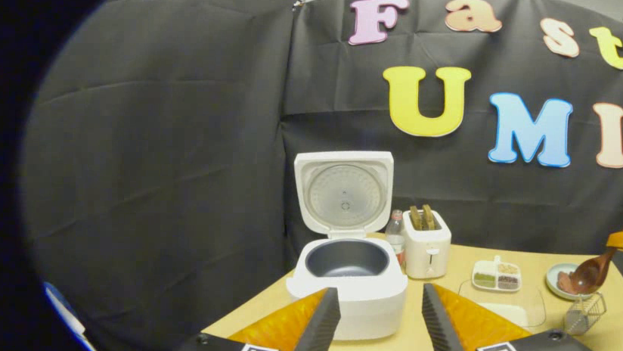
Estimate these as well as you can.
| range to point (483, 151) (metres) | 0.402 |
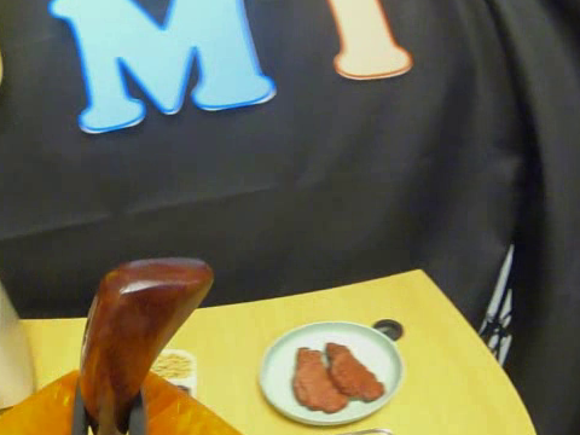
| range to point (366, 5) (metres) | 0.666 |
